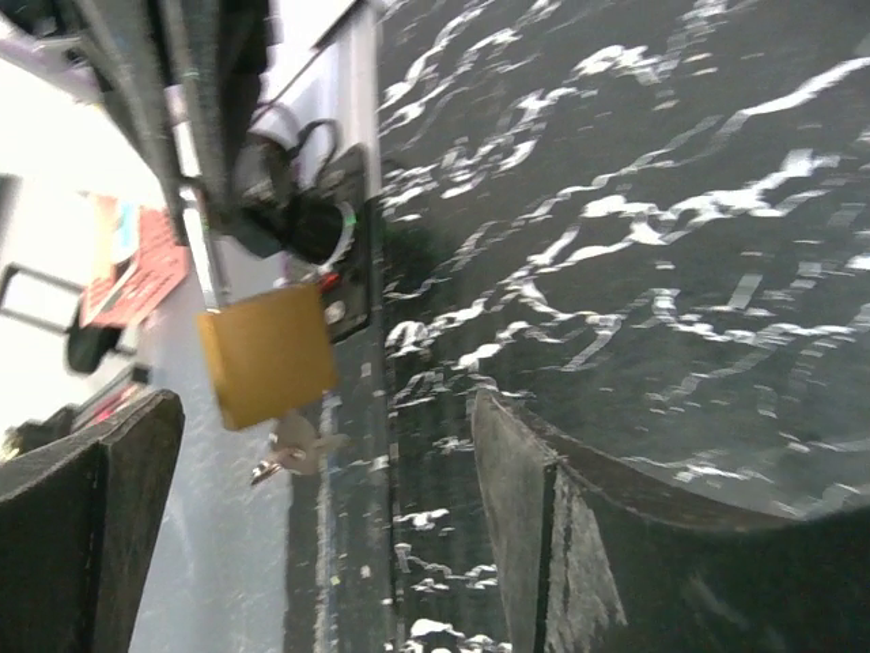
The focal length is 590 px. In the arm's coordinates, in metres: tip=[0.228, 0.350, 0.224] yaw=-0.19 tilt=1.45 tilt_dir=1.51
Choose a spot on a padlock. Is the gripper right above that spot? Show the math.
Padlock: pixel (264, 333)
Where the gripper would land: (676, 513)
Error right in the picture ≈ -0.006 m
Error up in the picture ≈ 0.016 m
Picture right, in the arm's axes = (cos(yaw), sin(yaw)) = (cos(-0.19), sin(-0.19)) = (0.982, -0.189)
Picture up, in the arm's axes = (-sin(yaw), cos(yaw)) = (0.189, 0.982)
Move = error right × picture right + error up × picture up = -0.006 × (0.982, -0.189) + 0.016 × (0.189, 0.982) = (-0.003, 0.017) m
Goal = tip + move = (0.228, 0.350) + (-0.003, 0.017) = (0.225, 0.367) m
Distance to move = √((-0.003)² + 0.017²) = 0.017 m
Lined up (within 0.02 m)? 0.017 < 0.02, so yes
